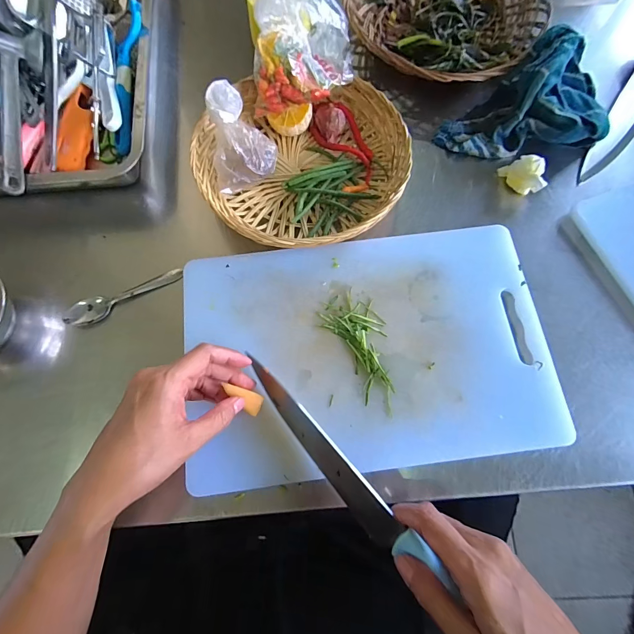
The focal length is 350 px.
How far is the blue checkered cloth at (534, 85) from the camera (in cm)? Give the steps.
Opposite edges: (448, 152), (578, 32)
Actual size ≈ 19.8 cm
Size in pixels = √((578 - 448)² + (152 - 32)²) = 177 px
Distance = focal length × actual size / size in pixels = 350 × 19.8 / 177 = 39.2 cm
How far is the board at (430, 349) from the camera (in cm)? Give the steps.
Opposite edges: (185, 465), (570, 414)
Actual size ≈ 38.5 cm
Size in pixels = √((570 - 185)² + (465 - 414)²) = 388 px
Distance = focal length × actual size / size in pixels = 350 × 38.5 / 388 = 34.7 cm
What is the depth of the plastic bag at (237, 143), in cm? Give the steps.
Opposite edges: (222, 79), (238, 191)
Actual size ≈ 11.9 cm
Size in pixels = √((238 - 222)² + (191 - 79)²) = 113 px
Distance = focal length × actual size / size in pixels = 350 × 11.9 / 113 = 36.9 cm
